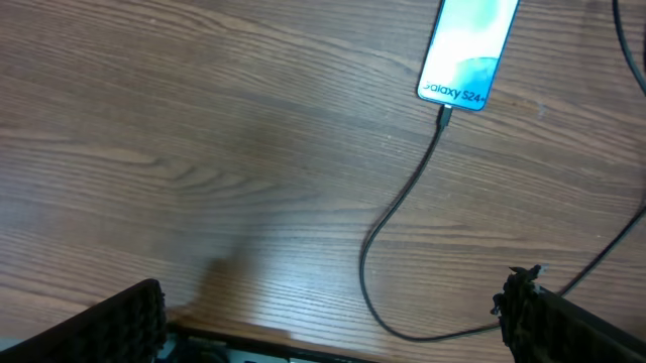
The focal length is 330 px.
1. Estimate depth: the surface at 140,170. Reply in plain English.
The z-distance from the camera to the surface at 140,170 is 36.4 cm.
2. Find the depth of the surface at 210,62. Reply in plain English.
The estimated depth of the surface at 210,62 from the camera is 34.0 cm.
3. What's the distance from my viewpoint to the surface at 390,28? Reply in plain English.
In this image, the depth of the surface at 390,28 is roughly 33.8 cm.
